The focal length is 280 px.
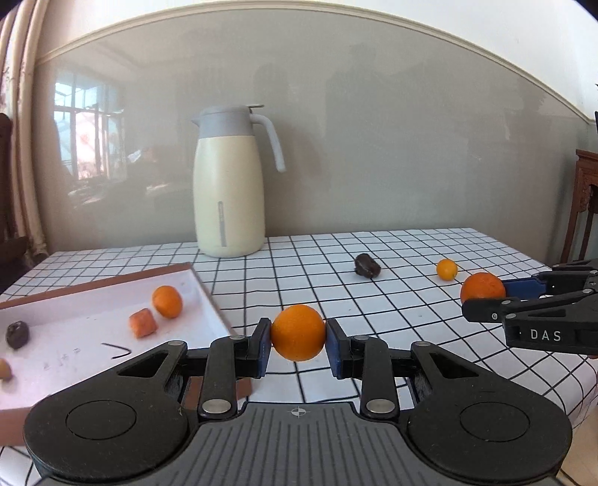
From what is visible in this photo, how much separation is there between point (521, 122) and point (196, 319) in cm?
105.5

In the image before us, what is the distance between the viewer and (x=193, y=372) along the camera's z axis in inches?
3.55

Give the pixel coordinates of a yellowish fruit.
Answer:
[4, 369]

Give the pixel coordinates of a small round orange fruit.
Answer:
(298,332)

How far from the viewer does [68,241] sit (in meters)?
0.550

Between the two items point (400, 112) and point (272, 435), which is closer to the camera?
point (272, 435)

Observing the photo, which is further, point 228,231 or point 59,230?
point 59,230

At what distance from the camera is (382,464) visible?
0.138ft

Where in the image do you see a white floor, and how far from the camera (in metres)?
(197, 307), 0.331 metres

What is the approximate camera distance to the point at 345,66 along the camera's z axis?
521mm

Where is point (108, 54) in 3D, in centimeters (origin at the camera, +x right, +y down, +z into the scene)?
(-45.3, -48.4, 40.9)

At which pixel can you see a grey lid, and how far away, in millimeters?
(225,123), 420 millimeters

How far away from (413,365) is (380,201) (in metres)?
0.605

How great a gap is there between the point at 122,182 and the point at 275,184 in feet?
1.179

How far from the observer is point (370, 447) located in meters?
0.047

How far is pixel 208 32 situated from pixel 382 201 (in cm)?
57.9

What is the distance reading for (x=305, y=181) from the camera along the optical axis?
1.986 feet

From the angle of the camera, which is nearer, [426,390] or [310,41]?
[426,390]

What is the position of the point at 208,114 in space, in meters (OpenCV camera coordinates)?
(-0.155, -0.245, 0.416)

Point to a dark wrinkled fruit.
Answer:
[17,334]

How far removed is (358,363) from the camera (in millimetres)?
99

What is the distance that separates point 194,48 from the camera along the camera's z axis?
0.456 m
